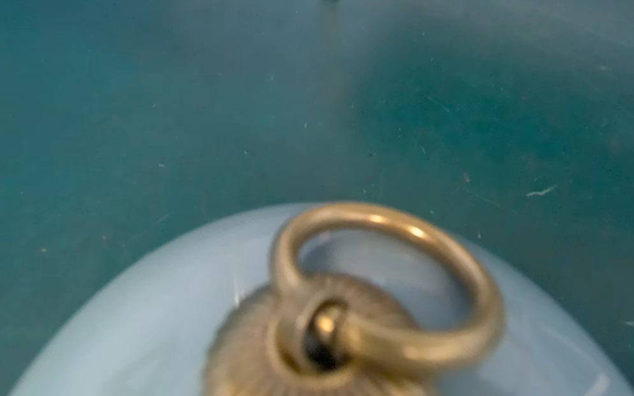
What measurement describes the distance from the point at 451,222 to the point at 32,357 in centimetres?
17.0

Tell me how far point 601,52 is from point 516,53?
0.046 metres

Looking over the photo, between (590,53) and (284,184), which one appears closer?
(284,184)

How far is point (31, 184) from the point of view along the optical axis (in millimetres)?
196

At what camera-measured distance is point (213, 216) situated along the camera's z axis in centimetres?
18.7

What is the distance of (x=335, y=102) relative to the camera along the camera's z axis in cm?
22.3

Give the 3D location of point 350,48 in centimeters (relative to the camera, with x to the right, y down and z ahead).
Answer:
(1.9, -8.1, 24.5)

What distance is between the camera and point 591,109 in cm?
21.8

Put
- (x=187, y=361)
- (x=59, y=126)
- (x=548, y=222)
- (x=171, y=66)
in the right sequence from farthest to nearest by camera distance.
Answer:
(x=171, y=66) > (x=59, y=126) > (x=548, y=222) > (x=187, y=361)

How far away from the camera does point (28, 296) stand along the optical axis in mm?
168

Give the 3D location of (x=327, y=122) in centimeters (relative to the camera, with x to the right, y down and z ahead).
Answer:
(0.5, -3.6, 21.5)

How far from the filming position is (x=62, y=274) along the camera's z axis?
17.3 cm

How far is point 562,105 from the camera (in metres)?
0.220

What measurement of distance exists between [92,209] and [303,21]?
0.515 feet

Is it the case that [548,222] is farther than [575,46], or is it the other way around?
[575,46]

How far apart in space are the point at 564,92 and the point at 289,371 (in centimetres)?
21.4

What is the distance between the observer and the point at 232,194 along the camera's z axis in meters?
0.193

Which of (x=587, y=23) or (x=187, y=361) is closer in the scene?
(x=187, y=361)

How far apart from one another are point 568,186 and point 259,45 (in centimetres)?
17.4

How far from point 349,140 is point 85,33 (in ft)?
0.588

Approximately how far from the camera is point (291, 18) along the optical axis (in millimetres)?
261

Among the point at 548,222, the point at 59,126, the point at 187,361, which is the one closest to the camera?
the point at 187,361

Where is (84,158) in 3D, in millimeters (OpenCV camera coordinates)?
(-113, -18, 204)
